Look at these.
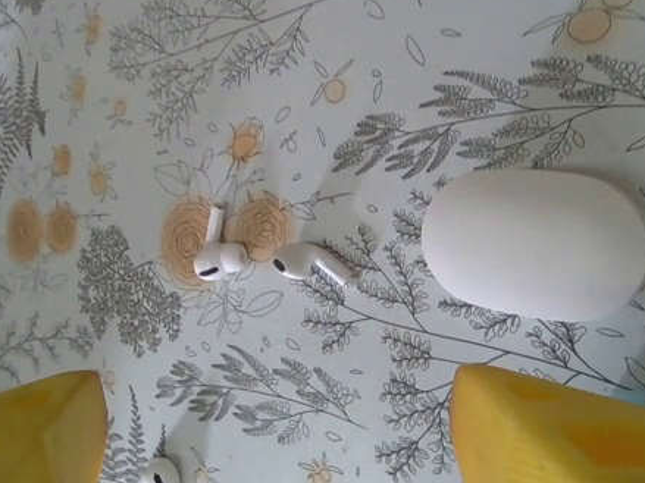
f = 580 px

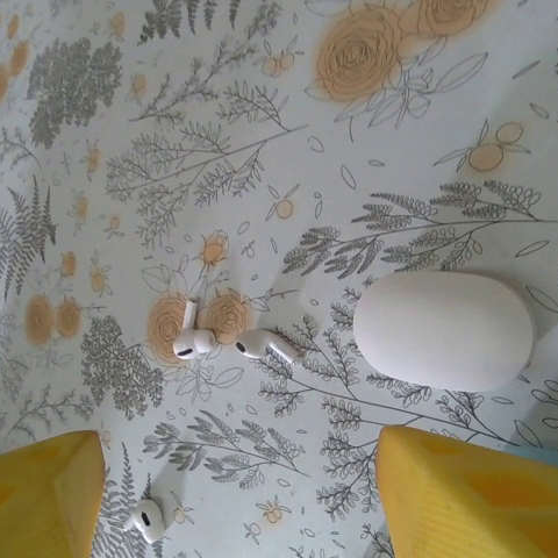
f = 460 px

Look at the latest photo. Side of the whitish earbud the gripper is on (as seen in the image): right
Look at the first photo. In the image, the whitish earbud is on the left.
